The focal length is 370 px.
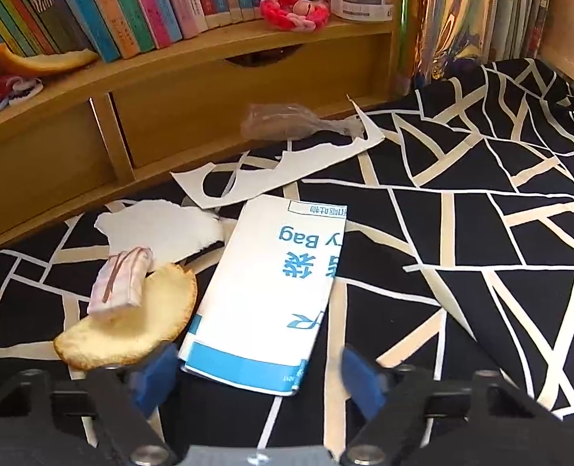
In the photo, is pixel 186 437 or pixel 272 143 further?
pixel 272 143

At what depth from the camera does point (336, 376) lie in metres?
0.150

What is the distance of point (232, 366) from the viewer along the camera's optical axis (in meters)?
0.152

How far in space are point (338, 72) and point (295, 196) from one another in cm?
13.1

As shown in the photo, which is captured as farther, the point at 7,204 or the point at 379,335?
the point at 7,204

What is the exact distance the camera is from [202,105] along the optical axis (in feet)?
0.799

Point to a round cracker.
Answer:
(134,325)

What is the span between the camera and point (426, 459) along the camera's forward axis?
5.2 centimetres

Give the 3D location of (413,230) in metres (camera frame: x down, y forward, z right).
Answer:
(-0.003, 0.210, 0.074)

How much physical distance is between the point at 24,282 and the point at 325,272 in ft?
0.570

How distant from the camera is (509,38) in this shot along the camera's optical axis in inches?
11.75

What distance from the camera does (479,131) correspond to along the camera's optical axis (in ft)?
0.941

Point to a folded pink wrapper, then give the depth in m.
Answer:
[121,280], 0.163 m

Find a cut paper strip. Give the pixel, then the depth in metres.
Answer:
[289, 166], 0.241 metres

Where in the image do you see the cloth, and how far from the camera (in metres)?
(489, 250), 0.198 metres

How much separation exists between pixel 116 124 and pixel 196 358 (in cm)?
15.3

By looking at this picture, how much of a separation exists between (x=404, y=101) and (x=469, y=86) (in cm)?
7.9

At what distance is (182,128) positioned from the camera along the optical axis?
0.810 ft

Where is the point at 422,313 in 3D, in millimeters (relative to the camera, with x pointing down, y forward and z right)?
(38, 171, 67)

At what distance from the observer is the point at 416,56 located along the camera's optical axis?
28.1 cm

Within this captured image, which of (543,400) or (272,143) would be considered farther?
(272,143)
